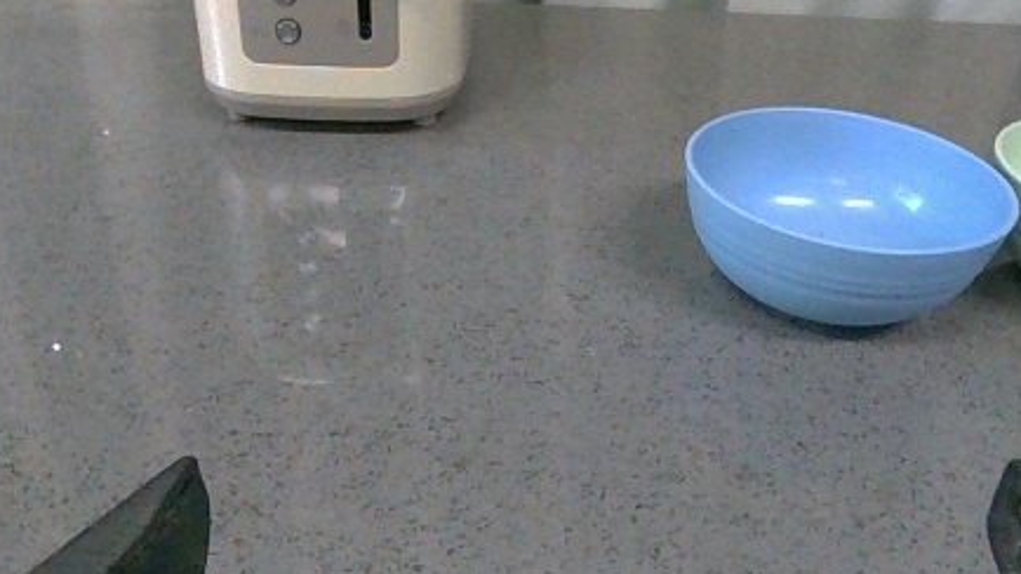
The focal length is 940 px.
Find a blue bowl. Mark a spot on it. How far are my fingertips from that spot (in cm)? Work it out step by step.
Where the fingertips would meet: at (585, 494), depth ≈ 10.2 cm
Blue bowl: at (845, 217), depth ≈ 44.0 cm
Ahead = object depth − fingertip depth = 44.0 − 10.2 = 33.8 cm
Right of the fingertips ≈ 15.2 cm
Down from the fingertips ≈ -5.8 cm
Total distance = √(ahead² + right² + down²) = √(33.8² + 15.2² + (-5.8)²) = 37.5 cm
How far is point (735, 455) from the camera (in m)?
0.32
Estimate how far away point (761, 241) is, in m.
0.35
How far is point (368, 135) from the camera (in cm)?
54.0
